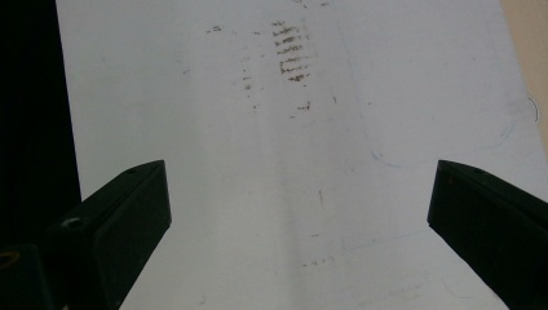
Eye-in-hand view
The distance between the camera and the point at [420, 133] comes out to 30.6 cm.
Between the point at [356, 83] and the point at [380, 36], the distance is 6.4 cm.
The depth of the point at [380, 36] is 31.6 cm.
